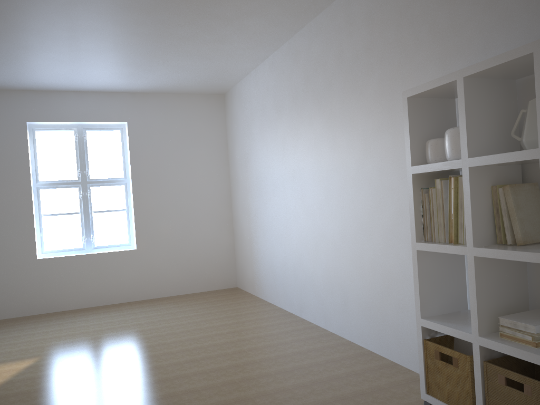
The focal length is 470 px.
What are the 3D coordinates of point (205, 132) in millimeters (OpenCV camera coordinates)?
(-910, -1097, 6638)

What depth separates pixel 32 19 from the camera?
373 cm

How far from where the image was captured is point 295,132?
463 centimetres

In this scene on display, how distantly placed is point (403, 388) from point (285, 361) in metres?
0.95

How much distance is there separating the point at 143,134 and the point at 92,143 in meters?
0.70

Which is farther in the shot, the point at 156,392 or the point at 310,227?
the point at 310,227

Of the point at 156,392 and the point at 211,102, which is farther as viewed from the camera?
the point at 211,102

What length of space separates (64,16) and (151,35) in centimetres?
77

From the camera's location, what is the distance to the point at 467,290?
105 inches

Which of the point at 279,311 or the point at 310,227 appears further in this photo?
the point at 279,311

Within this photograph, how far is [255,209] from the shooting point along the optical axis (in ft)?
19.2

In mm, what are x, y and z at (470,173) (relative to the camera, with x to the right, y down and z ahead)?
(917, -168, 2137)

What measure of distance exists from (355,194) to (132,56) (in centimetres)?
277

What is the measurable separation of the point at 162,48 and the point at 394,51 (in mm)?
2474

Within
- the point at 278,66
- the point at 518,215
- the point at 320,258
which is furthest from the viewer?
the point at 278,66

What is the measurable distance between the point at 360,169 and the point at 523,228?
63.8 inches

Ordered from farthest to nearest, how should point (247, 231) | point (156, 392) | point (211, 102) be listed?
point (211, 102) → point (247, 231) → point (156, 392)

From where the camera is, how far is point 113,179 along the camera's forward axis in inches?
251

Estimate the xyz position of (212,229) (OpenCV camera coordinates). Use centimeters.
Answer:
(-82, 28, 666)

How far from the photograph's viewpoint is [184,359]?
3.73 metres

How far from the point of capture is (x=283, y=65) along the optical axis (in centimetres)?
477

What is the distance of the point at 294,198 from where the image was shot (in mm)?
4750

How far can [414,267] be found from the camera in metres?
2.53
